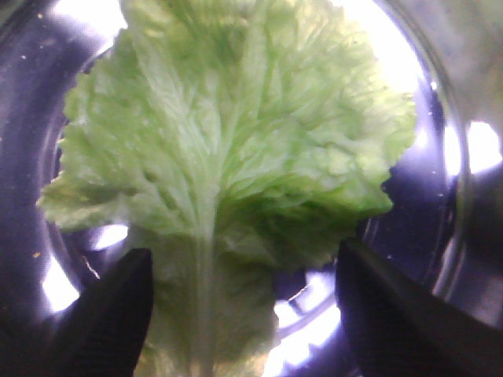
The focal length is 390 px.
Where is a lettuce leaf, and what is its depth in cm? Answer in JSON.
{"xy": [240, 129], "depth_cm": 11.5}
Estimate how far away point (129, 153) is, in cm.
11.9
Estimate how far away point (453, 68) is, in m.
0.130
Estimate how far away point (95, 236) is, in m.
0.143
